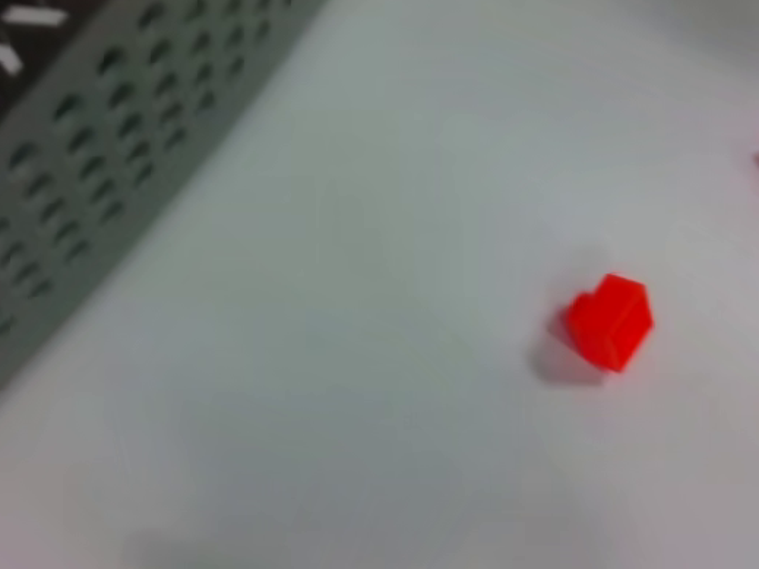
### How much is the width of the red block seen at (607,321), in m? Digits only.
0.017

### Along the viewing direction, how far away is the red block seen at (607,321), in m? Digits only.
0.200

